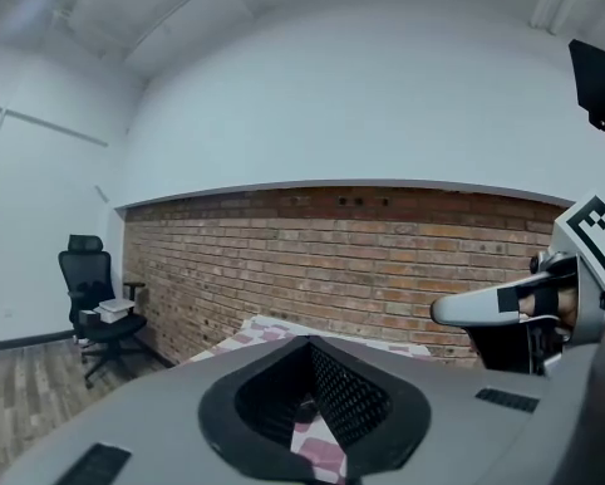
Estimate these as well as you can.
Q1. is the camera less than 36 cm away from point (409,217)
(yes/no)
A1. no

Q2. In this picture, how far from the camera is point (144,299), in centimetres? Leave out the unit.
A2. 142.0

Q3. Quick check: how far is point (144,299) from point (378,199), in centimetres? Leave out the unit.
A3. 202.3

